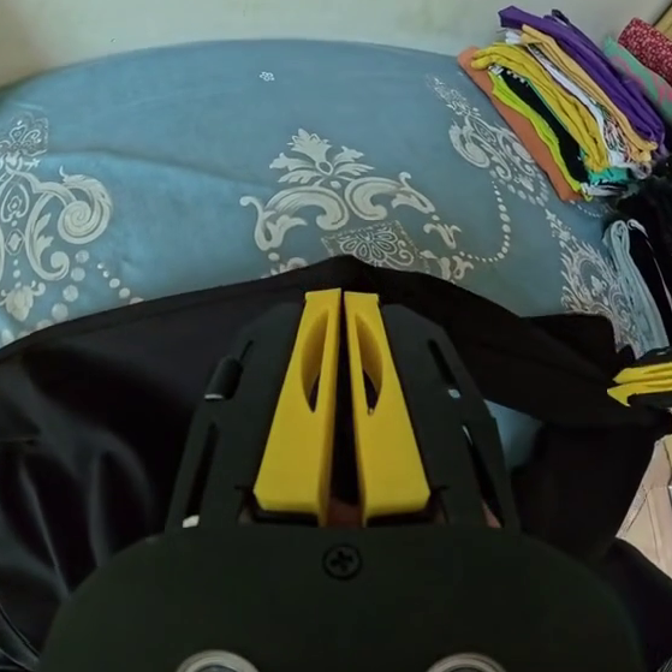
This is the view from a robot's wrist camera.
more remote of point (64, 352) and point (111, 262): Point (111, 262)
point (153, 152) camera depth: 401 mm
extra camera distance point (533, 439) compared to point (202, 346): 91 mm
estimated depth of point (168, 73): 448 mm
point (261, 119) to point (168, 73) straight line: 218 mm
